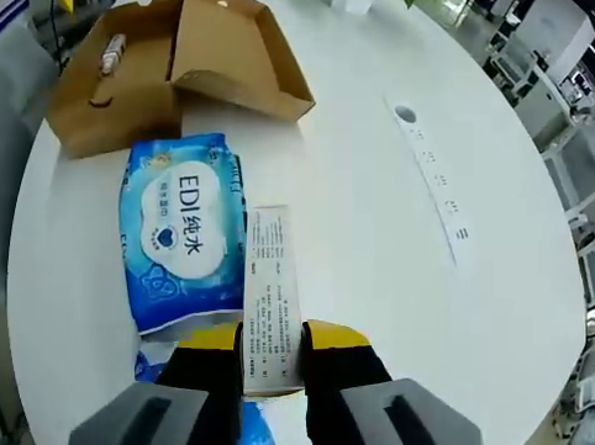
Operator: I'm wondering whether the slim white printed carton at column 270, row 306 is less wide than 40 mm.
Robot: Yep.
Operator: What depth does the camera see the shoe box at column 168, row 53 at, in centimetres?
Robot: Approx. 36.5 cm.
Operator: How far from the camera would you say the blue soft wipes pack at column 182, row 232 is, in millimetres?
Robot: Approx. 212 mm.
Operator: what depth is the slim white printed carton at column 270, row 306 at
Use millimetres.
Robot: Approx. 119 mm.
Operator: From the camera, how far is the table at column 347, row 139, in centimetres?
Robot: Approx. 32.7 cm.
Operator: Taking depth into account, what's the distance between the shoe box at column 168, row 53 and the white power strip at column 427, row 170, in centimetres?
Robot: Approx. 45.8 cm.
